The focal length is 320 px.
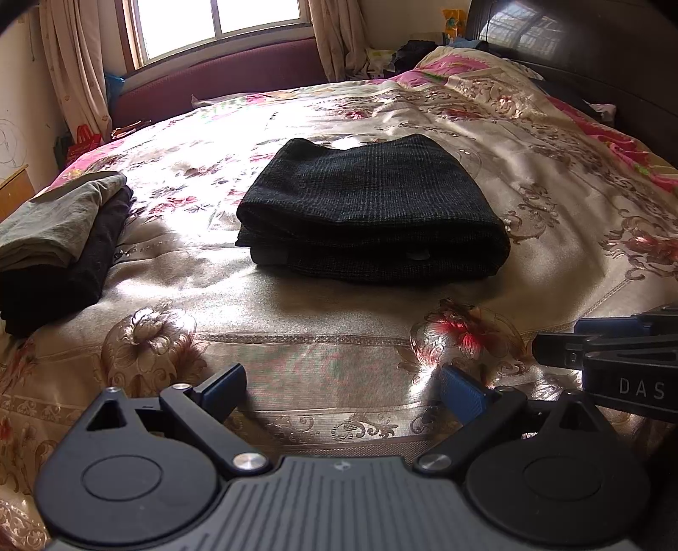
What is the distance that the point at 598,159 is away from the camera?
1.389 ft

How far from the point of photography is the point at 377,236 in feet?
0.758

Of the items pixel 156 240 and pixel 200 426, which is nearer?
pixel 200 426

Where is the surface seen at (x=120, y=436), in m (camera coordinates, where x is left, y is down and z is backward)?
(0.053, 0.034, -0.056)

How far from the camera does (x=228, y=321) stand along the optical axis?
192mm

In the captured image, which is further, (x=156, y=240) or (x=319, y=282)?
(x=156, y=240)

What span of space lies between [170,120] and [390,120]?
1.009m

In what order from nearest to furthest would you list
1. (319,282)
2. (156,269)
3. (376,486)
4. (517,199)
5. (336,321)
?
(376,486) < (336,321) < (319,282) < (156,269) < (517,199)

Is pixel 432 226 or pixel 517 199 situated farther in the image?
pixel 517 199

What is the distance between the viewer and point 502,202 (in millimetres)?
320

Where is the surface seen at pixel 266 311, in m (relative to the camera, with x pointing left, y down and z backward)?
(0.050, 0.011, -0.206)

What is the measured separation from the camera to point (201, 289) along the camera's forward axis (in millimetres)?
245

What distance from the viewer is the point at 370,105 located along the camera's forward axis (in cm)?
73.1

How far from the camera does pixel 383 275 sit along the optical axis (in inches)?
9.37

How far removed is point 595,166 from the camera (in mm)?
402

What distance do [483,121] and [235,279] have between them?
2.182 ft

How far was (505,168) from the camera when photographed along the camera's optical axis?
40.9cm

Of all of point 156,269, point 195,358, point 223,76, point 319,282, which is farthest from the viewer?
point 223,76

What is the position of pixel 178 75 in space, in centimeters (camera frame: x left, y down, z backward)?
(120.2, -160.9, -167.5)

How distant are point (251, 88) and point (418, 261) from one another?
7.508 feet

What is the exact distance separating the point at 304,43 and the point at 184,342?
2422mm

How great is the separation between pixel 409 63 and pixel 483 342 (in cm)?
173.4

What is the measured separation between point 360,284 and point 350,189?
0.332ft
